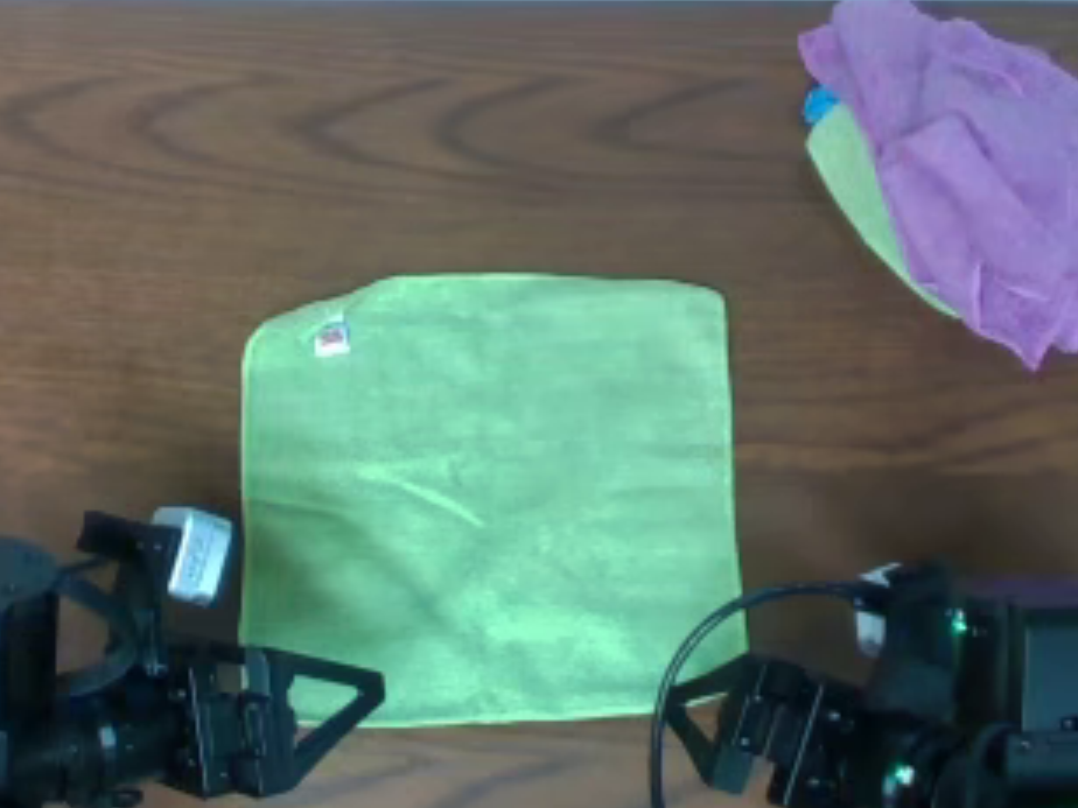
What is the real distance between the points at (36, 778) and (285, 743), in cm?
11.0
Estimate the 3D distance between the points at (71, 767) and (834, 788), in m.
0.35
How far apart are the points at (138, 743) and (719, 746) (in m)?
0.27
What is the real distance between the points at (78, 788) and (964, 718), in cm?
38.2
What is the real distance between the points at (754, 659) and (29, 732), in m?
0.33
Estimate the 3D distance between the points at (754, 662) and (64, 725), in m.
0.32
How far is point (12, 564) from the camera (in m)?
0.66
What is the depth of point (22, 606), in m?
0.64
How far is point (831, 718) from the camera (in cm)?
73.2
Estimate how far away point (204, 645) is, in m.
0.81
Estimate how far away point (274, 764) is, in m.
0.71
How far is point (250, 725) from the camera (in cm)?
70.9
